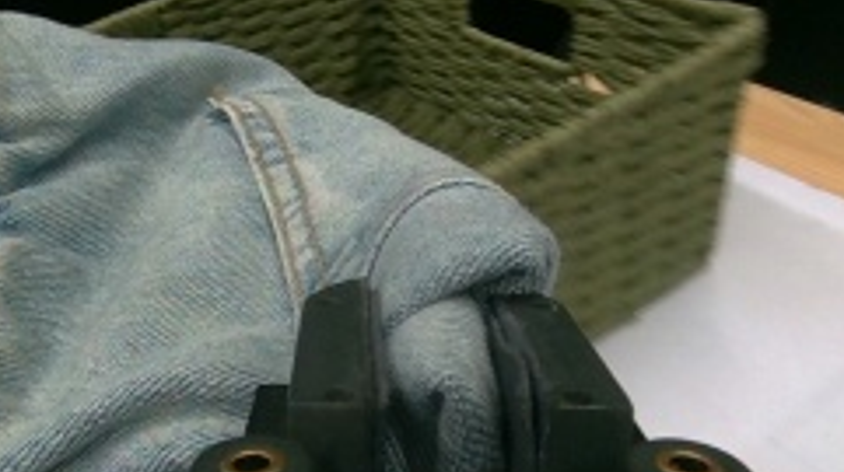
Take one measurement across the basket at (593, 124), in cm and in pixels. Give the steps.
Actual size ≈ 31.4 cm
Opposite edges: (102, 18), (724, 184)
Size in the image = sqrt((724 - 102)^2 + (184 - 18)^2) = 644 px
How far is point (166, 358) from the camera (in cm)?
12.3
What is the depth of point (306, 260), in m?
0.130
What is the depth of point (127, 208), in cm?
16.3
